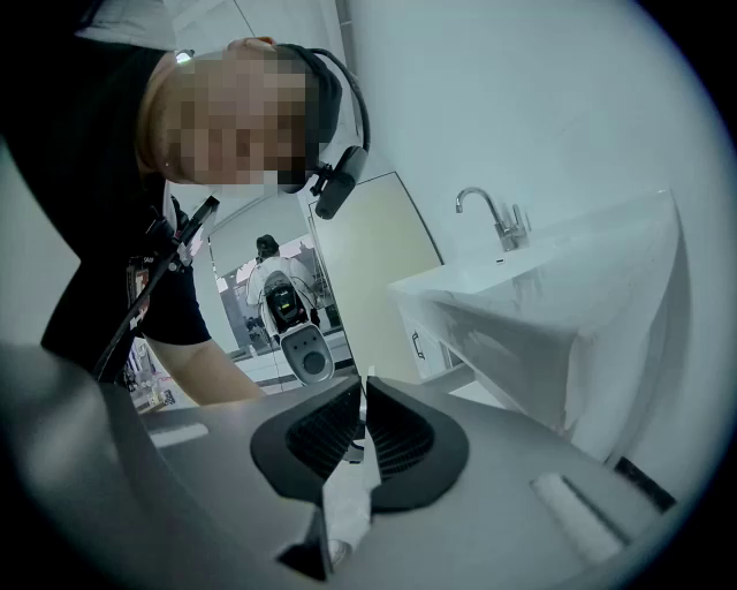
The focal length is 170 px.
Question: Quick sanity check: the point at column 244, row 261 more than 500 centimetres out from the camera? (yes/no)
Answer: No.

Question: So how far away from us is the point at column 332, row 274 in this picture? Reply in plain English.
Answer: Estimated at 141 centimetres.

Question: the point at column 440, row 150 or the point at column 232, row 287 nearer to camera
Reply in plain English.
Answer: The point at column 440, row 150, by the look of it.

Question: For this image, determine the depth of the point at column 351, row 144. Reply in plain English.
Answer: It's 189 centimetres away.

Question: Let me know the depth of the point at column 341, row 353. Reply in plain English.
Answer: It's about 202 centimetres away.

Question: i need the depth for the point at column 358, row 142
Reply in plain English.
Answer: Around 188 centimetres.

